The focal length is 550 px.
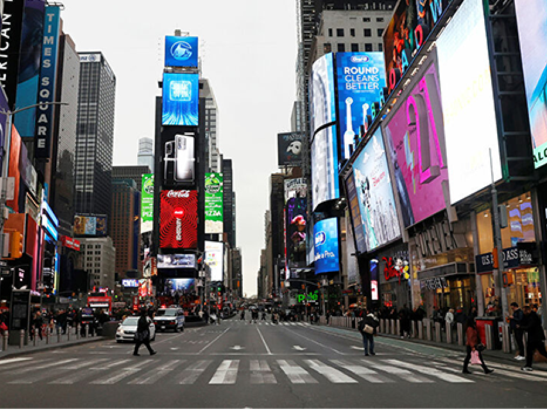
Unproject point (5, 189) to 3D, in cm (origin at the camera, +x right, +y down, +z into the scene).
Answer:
(-1058, -61, 2099)

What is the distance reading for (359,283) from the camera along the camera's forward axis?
67922 millimetres

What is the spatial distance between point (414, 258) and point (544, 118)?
908 inches

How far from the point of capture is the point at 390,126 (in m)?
40.3

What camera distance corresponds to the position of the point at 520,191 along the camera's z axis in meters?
26.6

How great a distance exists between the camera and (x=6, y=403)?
8.91 metres

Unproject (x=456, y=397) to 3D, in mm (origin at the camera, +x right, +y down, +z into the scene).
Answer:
(3206, 3397, 9807)

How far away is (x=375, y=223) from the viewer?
5057 cm

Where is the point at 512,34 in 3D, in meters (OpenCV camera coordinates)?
(11.00, -7.87, 25.94)

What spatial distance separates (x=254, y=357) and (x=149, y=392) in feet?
30.5

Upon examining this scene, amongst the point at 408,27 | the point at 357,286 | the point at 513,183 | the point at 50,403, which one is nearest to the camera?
the point at 50,403

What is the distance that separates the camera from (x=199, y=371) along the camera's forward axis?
561 inches

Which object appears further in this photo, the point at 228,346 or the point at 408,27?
the point at 408,27

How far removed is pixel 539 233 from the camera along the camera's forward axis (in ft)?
83.8

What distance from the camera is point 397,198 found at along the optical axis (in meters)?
42.0

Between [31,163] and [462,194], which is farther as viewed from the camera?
[31,163]

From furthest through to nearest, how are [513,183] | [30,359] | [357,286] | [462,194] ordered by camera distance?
[357,286]
[462,194]
[513,183]
[30,359]

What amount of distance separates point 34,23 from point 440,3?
43.1m

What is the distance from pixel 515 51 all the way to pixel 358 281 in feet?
150

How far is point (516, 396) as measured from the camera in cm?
1007

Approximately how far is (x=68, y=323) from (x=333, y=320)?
108 ft

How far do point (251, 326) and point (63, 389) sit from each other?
51279 mm

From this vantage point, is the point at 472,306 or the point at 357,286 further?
the point at 357,286
